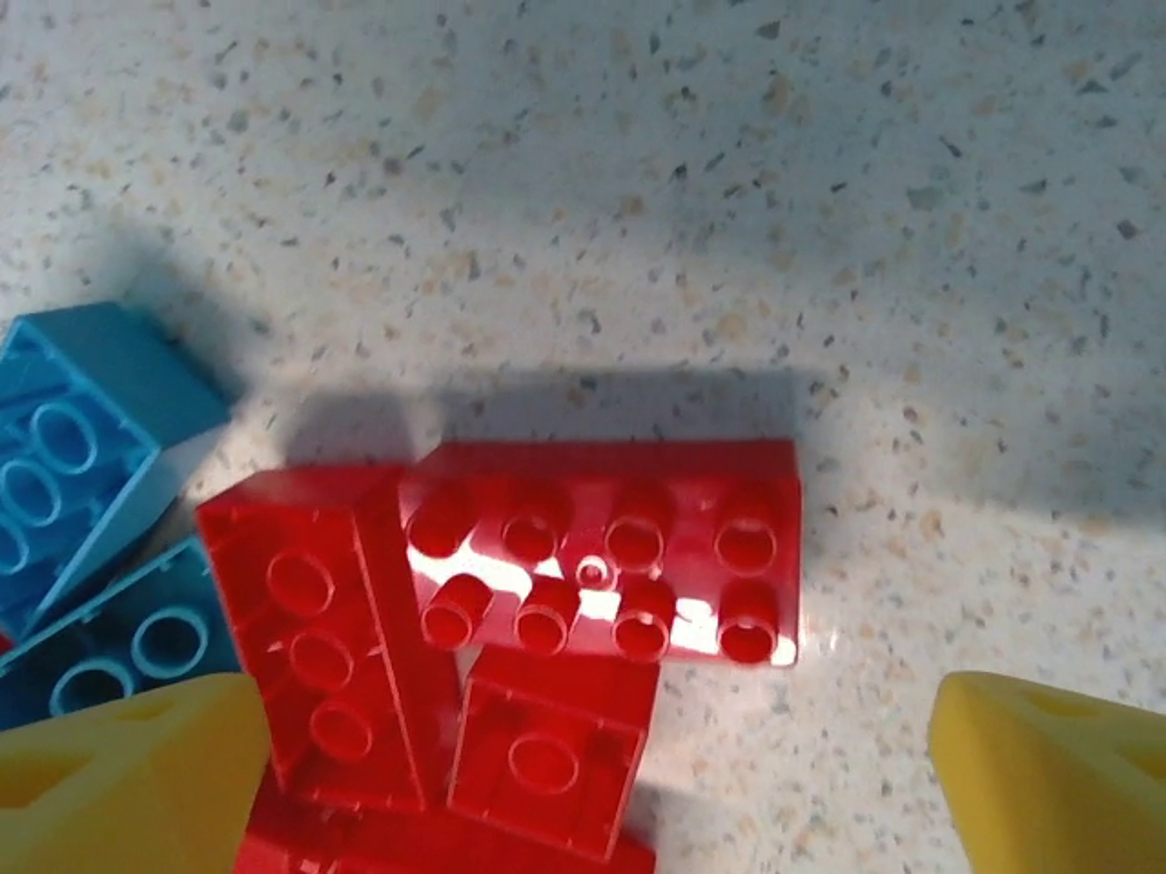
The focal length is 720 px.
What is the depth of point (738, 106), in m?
0.104
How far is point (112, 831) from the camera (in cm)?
6.5
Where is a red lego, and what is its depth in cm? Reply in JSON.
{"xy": [638, 550], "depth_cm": 10.8}
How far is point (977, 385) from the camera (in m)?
0.110
